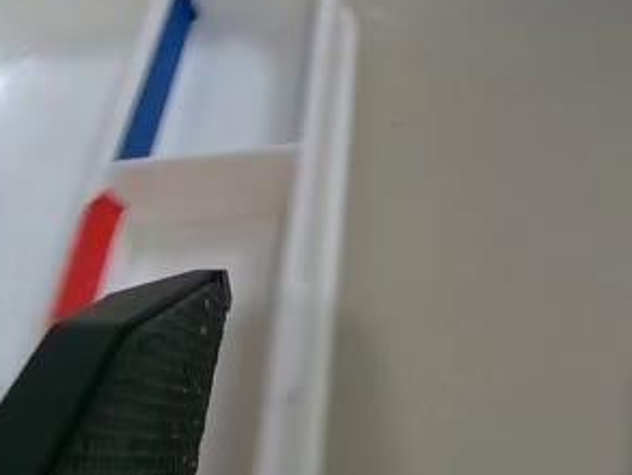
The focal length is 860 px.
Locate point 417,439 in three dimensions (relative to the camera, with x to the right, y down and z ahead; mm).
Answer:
(14, 27, 113)

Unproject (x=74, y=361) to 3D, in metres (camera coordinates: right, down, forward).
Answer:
(-0.020, 0.010, 0.075)

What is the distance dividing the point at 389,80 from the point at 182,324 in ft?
0.267

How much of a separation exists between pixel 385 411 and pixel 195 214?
47 mm

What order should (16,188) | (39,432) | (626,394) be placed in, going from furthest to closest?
1. (16,188)
2. (626,394)
3. (39,432)

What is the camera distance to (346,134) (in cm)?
14.6

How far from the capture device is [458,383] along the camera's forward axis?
0.117 metres

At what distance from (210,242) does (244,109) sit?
30mm

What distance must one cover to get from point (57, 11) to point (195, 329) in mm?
110

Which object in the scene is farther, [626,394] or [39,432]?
[626,394]

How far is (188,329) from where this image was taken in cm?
9.1

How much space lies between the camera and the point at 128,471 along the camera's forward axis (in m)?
0.075

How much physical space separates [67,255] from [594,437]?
0.270 ft

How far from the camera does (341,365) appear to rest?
0.123 m

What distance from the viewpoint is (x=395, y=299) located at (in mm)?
128

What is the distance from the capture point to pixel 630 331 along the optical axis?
114mm

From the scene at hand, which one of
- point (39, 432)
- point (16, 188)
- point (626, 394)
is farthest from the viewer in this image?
point (16, 188)

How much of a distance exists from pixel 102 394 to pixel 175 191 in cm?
7.1

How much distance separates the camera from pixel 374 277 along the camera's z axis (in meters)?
0.131

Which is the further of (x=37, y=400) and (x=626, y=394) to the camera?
(x=626, y=394)

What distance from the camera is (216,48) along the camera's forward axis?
0.560 ft

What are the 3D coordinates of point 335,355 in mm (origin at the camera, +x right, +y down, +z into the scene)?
(3, 17, 123)
